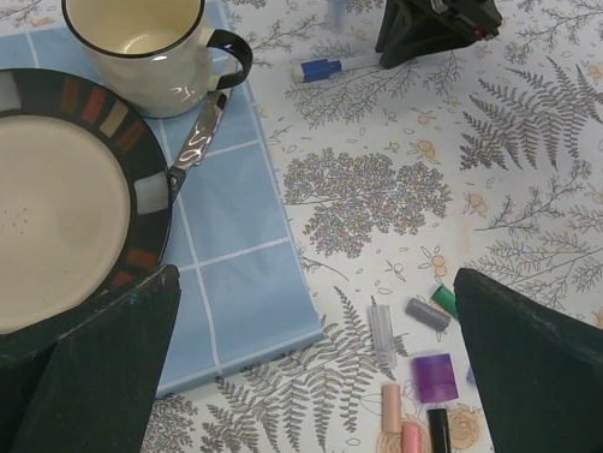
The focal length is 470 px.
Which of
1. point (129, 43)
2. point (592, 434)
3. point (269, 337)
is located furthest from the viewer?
point (129, 43)

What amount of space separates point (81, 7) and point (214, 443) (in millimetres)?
302

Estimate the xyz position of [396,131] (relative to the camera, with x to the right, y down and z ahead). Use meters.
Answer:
(0.079, -0.078, 0.384)

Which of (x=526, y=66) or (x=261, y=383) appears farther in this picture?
(x=526, y=66)

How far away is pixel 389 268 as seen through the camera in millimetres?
352

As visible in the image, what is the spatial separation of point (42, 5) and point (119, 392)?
1.348 ft

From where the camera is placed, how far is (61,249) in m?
0.334

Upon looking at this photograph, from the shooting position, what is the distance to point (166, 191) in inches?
13.01

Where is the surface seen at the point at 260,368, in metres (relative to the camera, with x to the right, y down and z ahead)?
(-0.028, 0.098, 0.328)

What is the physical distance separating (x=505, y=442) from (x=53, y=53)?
16.25 inches

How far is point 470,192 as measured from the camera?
0.371m

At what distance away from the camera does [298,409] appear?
0.322 m

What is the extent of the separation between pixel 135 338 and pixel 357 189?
271mm

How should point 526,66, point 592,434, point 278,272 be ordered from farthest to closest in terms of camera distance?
point 526,66 → point 278,272 → point 592,434

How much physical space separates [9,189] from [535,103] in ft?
1.392

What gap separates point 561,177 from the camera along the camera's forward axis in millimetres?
379

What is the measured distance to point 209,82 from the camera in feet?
1.202

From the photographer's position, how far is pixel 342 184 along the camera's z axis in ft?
1.211

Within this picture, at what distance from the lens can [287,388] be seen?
1.067 ft

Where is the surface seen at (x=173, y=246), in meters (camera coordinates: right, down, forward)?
(-0.093, 0.015, 0.346)

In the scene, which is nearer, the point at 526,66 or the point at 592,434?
the point at 592,434

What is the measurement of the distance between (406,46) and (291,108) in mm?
103

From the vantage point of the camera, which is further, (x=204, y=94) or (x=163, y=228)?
(x=204, y=94)
